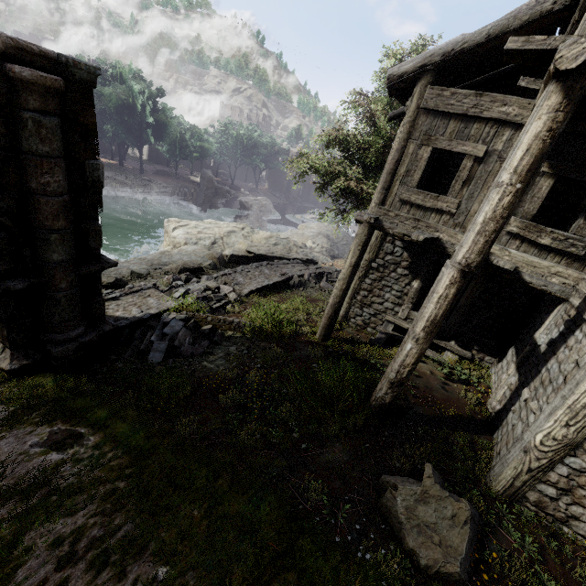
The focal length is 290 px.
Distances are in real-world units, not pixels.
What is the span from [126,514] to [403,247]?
928 cm

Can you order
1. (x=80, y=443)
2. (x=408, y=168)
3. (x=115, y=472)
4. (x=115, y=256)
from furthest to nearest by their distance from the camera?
(x=115, y=256)
(x=408, y=168)
(x=80, y=443)
(x=115, y=472)

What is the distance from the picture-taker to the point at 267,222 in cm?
4781

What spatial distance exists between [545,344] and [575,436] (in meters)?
2.29

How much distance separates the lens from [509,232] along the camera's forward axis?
20.5 feet

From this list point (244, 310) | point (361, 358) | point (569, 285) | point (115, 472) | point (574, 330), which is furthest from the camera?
point (244, 310)

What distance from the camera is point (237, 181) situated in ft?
226

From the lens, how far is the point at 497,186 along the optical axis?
13.8 feet

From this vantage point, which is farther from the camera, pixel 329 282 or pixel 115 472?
pixel 329 282

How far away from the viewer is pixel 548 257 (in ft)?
19.6

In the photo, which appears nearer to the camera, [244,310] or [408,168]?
[408,168]

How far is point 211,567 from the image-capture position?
3270mm

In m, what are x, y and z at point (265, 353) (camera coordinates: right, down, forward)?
(-0.78, 1.69, 8.15)

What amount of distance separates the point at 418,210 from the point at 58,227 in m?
7.67

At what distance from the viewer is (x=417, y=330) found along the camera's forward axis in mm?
5258

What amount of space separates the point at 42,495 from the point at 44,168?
493cm

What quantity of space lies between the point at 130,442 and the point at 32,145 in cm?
504

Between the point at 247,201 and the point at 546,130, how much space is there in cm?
4419

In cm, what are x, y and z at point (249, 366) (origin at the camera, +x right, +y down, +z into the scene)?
(-112, 190, 757)

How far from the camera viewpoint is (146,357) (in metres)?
7.52

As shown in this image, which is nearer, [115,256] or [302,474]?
[302,474]

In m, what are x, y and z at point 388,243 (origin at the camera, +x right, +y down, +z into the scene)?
(3.21, -1.68, 9.84)

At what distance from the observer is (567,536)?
4367mm
